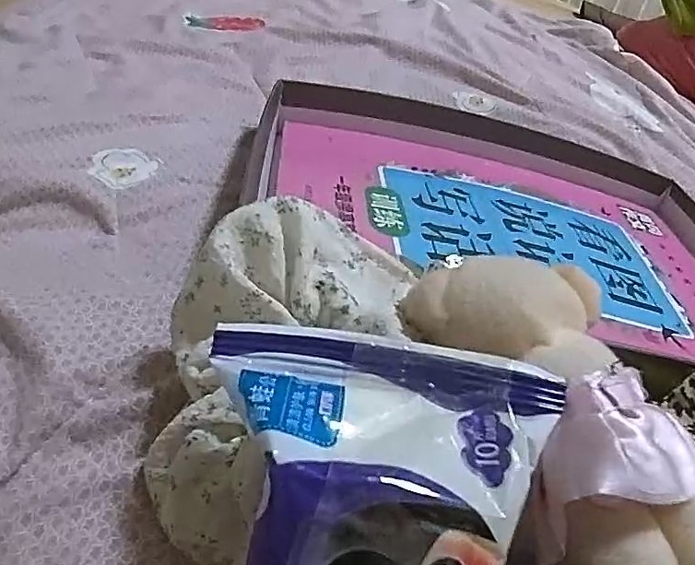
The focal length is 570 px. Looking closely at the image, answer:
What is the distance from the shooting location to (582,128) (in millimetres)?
465

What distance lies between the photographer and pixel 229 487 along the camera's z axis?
12.9cm

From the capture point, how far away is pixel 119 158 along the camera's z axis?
0.282 m

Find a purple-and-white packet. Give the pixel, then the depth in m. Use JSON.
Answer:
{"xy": [370, 546], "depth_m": 0.090}

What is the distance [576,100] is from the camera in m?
0.550

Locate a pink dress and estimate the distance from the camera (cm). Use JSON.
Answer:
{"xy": [600, 444], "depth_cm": 10.4}

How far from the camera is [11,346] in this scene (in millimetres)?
164

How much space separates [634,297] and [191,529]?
0.840 feet

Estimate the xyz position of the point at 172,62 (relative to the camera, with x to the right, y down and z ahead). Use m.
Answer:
(-0.128, -0.179, 0.405)

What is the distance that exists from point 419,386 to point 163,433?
2.86 inches

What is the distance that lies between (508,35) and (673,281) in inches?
20.03

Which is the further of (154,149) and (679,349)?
(154,149)

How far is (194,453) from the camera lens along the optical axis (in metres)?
0.133

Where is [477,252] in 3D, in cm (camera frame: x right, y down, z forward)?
(6.3, -1.7, 27.4)

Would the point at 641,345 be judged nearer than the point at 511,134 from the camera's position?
Yes

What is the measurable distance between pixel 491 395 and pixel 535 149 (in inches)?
12.31

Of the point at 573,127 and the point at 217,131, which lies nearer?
the point at 217,131

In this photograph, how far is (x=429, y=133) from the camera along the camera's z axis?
0.374 m

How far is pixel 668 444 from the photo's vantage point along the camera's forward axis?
10.6 centimetres

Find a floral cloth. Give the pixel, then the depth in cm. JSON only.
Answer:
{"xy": [250, 288], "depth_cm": 14.7}
